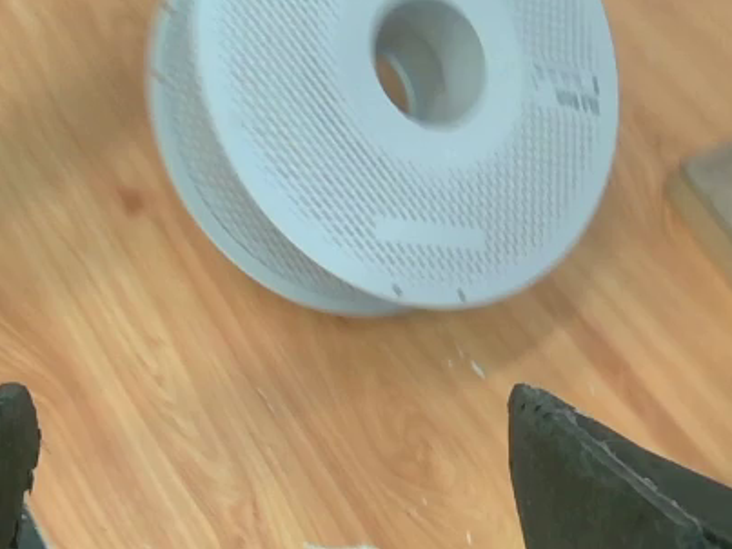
**Question:** Which of the point at (364, 26) and the point at (151, 153) is at the front, depth-wise? Use a full sentence.
**Answer:** Looking at the point at (364, 26) and the point at (151, 153), the camera sits closer to the point at (364, 26).

**Question:** So how far is the point at (643, 211) from the point at (151, 153)? Give it in millimeters. Use a full sentence.
**Answer:** The estimated distance from the point at (151, 153) to the point at (643, 211) is 263 mm.

**Question:** I'm checking: the point at (643, 211) further than 700 mm from the camera? Return a boolean.
**Answer:** false

**Question:** I want to know how far the point at (364, 26) is from the point at (222, 355). Give it in millimeters. Use a full sentence.
**Answer:** The real-world distance between the point at (364, 26) and the point at (222, 355) is approximately 165 mm.

**Question:** What's the z-distance of the point at (542, 471) from the camera? Give it in millimeters. Use a full sentence.
**Answer:** The camera depth at the point at (542, 471) is 124 mm.

**Question:** From where this photo was taken, how far away is the point at (251, 420)? Give it in millimeters. Use a full sentence.
**Answer:** In this image, the depth of the point at (251, 420) is roughly 359 mm.

